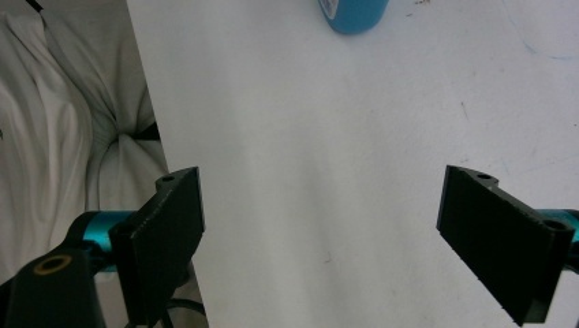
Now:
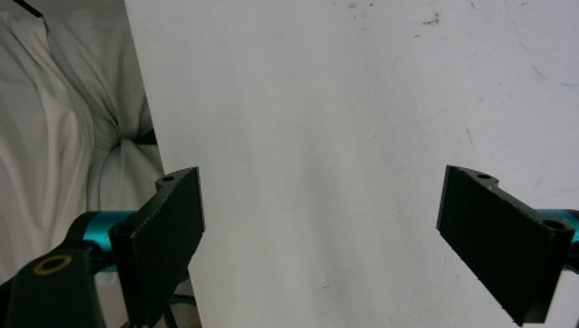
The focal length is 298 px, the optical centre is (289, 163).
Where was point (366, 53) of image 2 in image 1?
[361, 33]
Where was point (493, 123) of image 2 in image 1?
[487, 96]
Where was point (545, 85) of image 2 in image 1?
[535, 58]
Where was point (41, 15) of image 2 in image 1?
[40, 10]
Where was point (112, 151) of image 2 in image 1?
[110, 146]
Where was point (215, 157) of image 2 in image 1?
[215, 138]
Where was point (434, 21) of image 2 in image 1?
[426, 0]
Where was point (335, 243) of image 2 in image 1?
[337, 218]
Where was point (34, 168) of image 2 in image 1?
[33, 160]
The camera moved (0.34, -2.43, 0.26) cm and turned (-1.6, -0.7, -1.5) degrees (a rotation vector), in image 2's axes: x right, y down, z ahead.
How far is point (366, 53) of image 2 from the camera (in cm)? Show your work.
Same point in image 1: (361, 33)
Lens distortion: small
Corrected for the turn = (361, 33) rotated by (1.6, 0.7, 1.5) degrees = (369, 25)
Disparity in y = 25 - 53 = -28 px
Pixels from centre = 25 - 163 = -138 px
Depth = (focal length · move down - pixels from centre · move ahead) / disparity = (298 · (-2.43) - (-138) · 0.26) / (-28) = (-724.14 - (-35.88)) / (-28) = -688.26 / (-28) = 24.6 cm
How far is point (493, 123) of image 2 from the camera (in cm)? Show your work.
Same point in image 1: (487, 96)
Lens distortion: small
Corrected for the turn = (487, 96) rotated by (1.6, 0.7, 1.5) degrees = (495, 92)
Disparity in y = 92 - 123 = -31 px
Pixels from centre = 92 - 163 = -71 px
Depth = (focal length · move down - pixels from centre · move ahead) / disparity = (298 · (-2.43) - (-71) · 0.26) / (-31) = (-724.14 - (-18.46)) / (-31) = -705.68 / (-31) = 22.8 cm
